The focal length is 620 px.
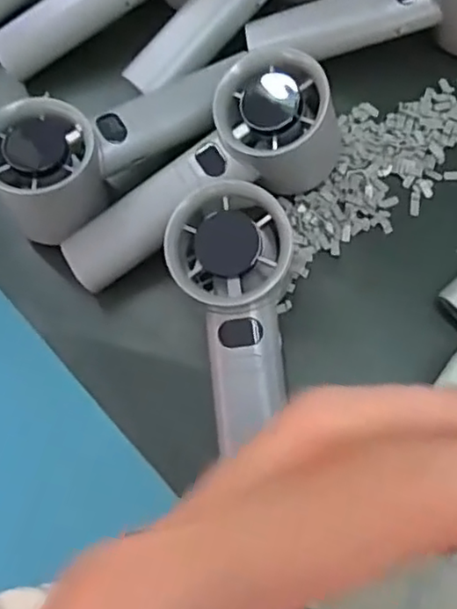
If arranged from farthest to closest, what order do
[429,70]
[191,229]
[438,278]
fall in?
[429,70] → [438,278] → [191,229]

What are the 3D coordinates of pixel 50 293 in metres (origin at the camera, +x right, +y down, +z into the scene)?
(-0.096, -0.006, 0.340)

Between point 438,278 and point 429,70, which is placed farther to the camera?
point 429,70

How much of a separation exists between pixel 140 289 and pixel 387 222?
138mm

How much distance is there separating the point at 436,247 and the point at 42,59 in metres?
0.260

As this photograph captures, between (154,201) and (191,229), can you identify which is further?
(154,201)

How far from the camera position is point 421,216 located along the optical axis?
32.7 cm

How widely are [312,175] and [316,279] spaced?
0.059m

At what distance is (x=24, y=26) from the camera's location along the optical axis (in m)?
0.372

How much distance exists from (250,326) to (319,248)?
0.234ft

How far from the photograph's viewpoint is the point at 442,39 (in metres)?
0.343

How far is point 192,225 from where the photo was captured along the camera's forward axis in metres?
0.286

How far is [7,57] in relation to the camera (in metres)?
0.375

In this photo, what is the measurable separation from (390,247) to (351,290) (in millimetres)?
32

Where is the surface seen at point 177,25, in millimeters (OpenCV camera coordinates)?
(-30, -162, 356)

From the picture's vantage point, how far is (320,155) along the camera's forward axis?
1.106 ft

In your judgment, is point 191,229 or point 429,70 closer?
point 191,229

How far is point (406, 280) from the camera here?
320mm

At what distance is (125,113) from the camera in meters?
0.333

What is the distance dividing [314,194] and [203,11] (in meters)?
0.126

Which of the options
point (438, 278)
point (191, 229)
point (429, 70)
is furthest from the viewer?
point (429, 70)

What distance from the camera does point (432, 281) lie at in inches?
12.48

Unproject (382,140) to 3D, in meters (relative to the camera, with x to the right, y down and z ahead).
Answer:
(0.086, -0.092, 0.339)
